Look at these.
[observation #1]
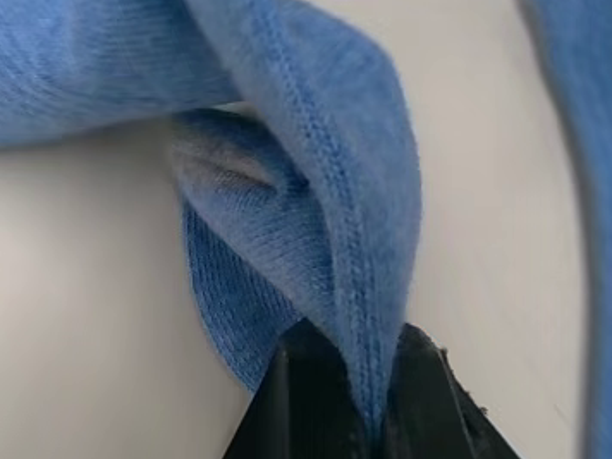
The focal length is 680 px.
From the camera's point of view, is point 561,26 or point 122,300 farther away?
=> Point 561,26.
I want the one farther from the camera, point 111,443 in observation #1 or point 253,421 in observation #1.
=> Point 111,443 in observation #1 lies farther out.
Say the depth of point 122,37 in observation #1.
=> Roughly 3.2 inches from the viewpoint.
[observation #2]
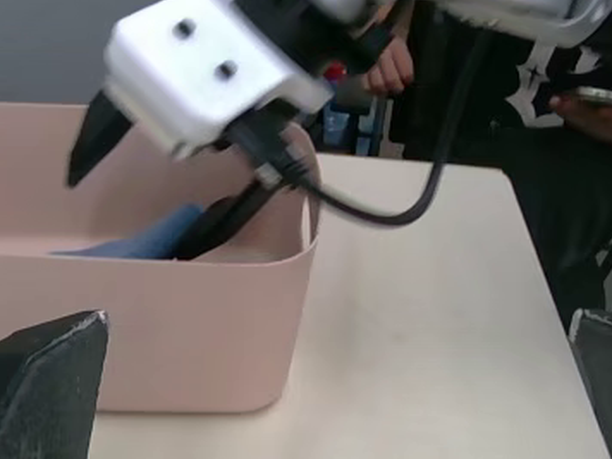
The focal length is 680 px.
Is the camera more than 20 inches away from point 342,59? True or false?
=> false
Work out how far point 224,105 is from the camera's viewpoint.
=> Roughly 8.7 inches from the viewpoint.
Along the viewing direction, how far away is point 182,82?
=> Roughly 8.5 inches.
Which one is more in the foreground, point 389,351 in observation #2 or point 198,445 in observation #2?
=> Going with point 198,445 in observation #2.
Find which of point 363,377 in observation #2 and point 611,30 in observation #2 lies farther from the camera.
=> Point 363,377 in observation #2 is the farther one.
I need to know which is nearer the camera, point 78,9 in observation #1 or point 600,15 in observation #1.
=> Looks like point 78,9 in observation #1.
